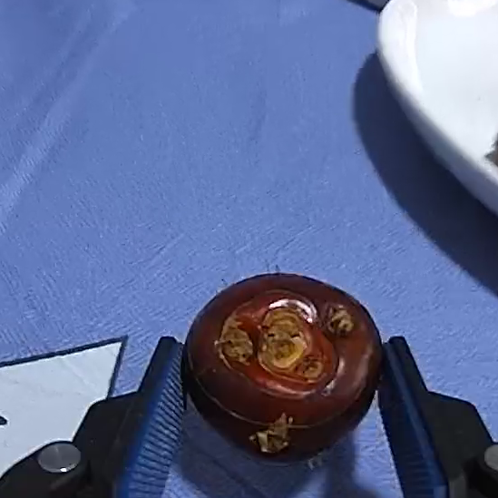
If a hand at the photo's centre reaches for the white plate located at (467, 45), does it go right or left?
right

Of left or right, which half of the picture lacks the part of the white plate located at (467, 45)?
left

